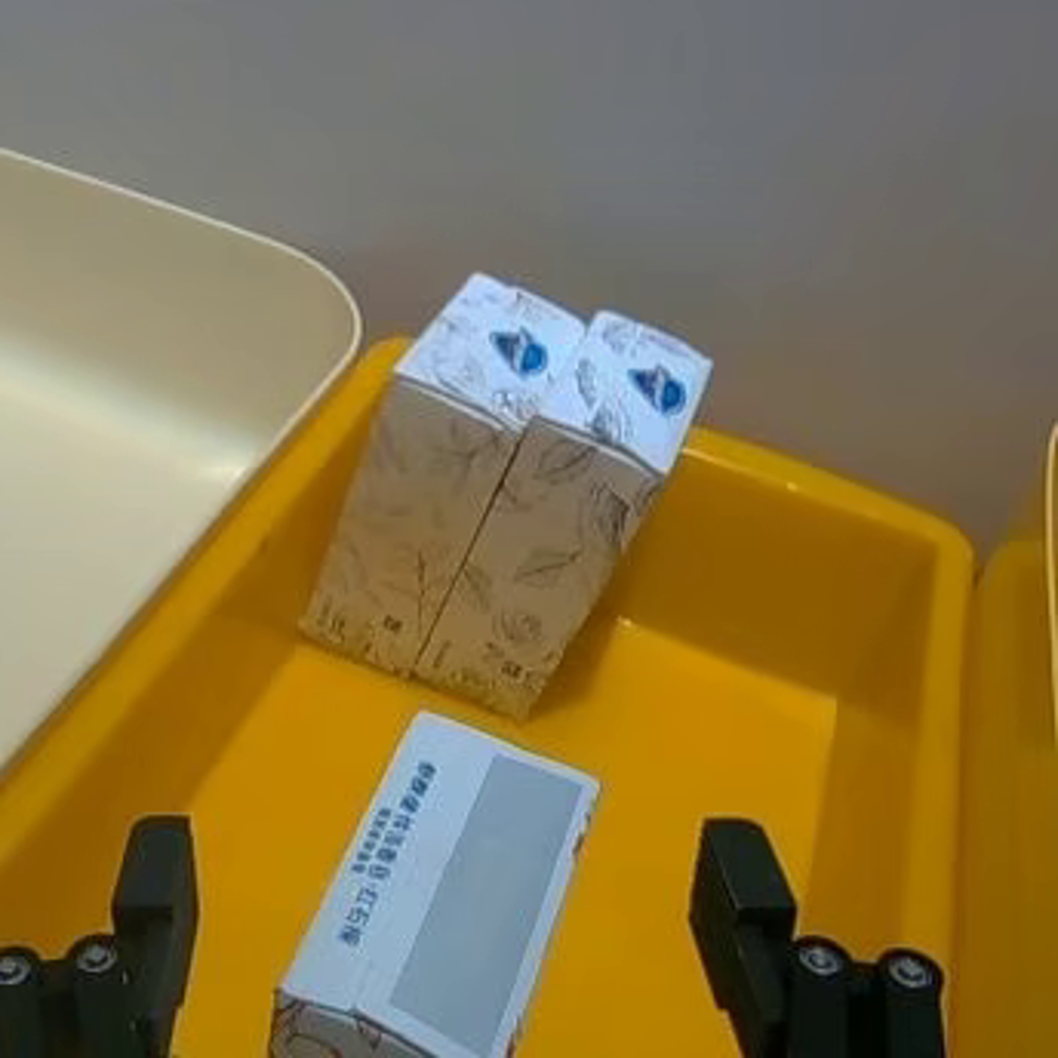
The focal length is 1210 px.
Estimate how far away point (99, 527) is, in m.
0.391
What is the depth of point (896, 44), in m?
0.283
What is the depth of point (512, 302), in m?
0.323
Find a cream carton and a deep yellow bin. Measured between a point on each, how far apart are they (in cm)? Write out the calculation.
Cream carton: at (469, 385), depth ≈ 29.1 cm
Deep yellow bin: at (770, 662), depth ≈ 37.6 cm
Gap in the image plane ≈ 12.3 cm
Depth gap = 37.6 - 29.1 = 8.5 cm
Straight-line distance = √(gap in the image plane² + depth gap²) = √(12.3² + 8.5²) = 15.0 cm
